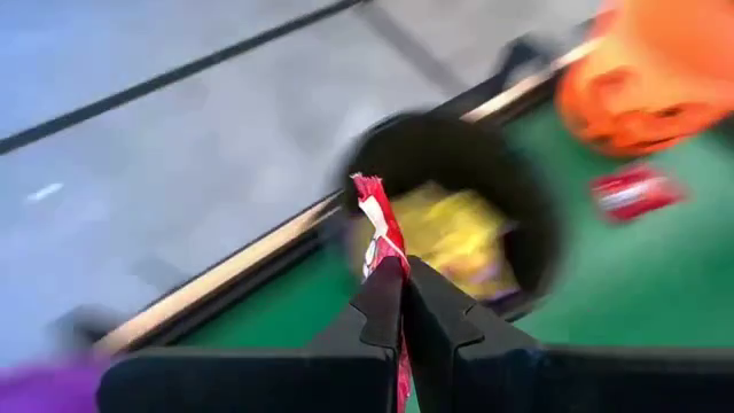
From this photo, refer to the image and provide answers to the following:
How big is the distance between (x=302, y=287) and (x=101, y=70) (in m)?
1.775

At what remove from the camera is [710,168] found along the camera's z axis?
0.474 m

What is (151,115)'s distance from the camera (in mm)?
1500

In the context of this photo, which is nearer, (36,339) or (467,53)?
(36,339)

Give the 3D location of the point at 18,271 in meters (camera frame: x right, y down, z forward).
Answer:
(-1.128, 0.198, 1.183)

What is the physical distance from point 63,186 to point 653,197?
1694mm

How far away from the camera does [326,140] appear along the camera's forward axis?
1505 mm

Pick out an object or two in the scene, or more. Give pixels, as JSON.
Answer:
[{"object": "red packet", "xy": [377, 224]}]

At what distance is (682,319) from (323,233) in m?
0.381

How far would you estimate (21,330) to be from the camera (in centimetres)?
110.6

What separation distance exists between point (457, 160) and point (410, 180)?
5.0cm

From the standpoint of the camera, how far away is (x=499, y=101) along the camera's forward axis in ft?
1.617

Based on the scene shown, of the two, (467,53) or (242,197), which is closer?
(242,197)

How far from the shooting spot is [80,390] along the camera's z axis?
0.715 feet

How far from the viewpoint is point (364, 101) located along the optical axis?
5.312ft

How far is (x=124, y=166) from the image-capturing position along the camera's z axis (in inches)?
54.42

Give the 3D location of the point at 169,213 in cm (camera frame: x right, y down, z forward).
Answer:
(-70.9, 1.5, 130.8)
